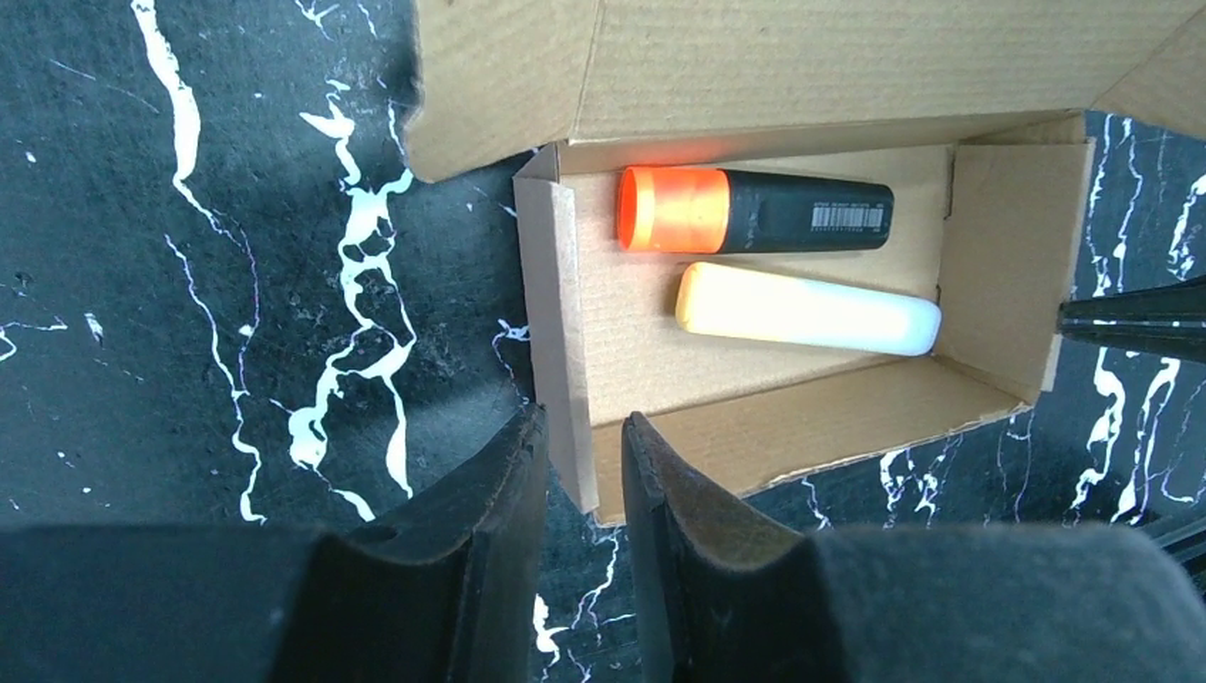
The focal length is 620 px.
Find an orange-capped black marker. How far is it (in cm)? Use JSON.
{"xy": [693, 209], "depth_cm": 19.4}
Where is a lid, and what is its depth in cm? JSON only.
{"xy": [542, 70], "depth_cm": 11.5}
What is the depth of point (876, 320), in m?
0.23
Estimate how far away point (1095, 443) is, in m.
0.32
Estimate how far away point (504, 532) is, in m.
0.08
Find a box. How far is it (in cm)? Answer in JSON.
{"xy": [923, 96], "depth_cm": 16.2}
